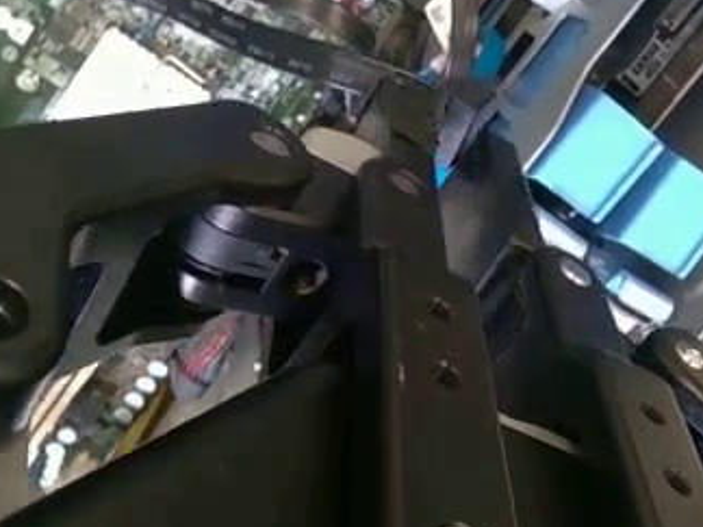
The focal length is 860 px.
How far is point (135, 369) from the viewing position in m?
0.367

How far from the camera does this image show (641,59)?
199 millimetres

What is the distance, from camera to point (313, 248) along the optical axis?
107 mm

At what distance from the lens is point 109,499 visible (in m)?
0.067

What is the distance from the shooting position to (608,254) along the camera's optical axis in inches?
8.75

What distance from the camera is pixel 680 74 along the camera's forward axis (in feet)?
0.664

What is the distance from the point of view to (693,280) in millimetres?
237

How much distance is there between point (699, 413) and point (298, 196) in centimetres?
5.7

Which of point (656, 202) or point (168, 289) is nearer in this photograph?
point (168, 289)

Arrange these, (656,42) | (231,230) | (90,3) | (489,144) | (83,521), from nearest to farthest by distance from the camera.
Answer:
(83,521), (231,230), (489,144), (656,42), (90,3)

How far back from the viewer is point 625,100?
20.5 centimetres

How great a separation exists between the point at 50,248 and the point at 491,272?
0.217ft

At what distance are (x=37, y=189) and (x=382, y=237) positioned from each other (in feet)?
0.129

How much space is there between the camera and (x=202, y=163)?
0.099 m

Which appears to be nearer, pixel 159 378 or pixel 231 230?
pixel 231 230

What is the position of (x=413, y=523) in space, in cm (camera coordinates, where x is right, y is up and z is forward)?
(0.5, -2.0, 6.7)

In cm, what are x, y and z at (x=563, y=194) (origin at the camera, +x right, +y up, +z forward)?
(5.2, 1.7, 20.7)

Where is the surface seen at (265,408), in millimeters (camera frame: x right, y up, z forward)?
(-8, -13, 82)

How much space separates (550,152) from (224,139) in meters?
0.118

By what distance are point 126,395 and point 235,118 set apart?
279mm

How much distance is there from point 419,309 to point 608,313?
1.48 inches

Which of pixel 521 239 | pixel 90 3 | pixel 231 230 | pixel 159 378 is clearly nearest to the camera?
pixel 231 230

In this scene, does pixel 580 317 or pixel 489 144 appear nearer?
pixel 580 317
